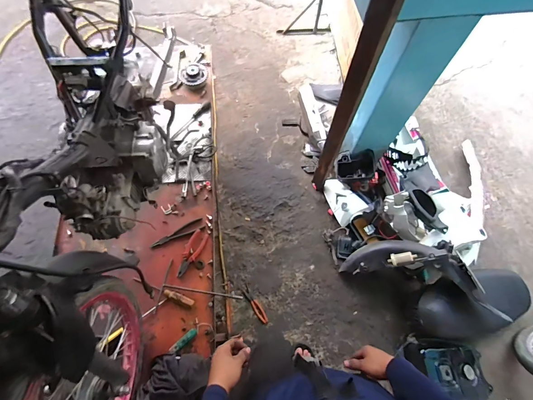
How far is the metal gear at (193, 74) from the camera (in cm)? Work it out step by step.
Opposite edges: (179, 76), (208, 76)
Actual size across the view: about 14.1 cm
Size in pixels = 208 - 179 = 29 px
Focal length: about 280 px
Depth = focal length * actual size / size in pixels = 280 * 14.1 / 29 = 136.1 cm
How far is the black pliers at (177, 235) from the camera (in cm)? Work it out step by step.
Opposite edges: (150, 247), (201, 221)
Actual size across the view: about 22.6 cm
Size in pixels = sqrt((201 - 150)^2 + (247 - 221)^2) = 57 px
Depth = focal length * actual size / size in pixels = 280 * 22.6 / 57 = 111.0 cm
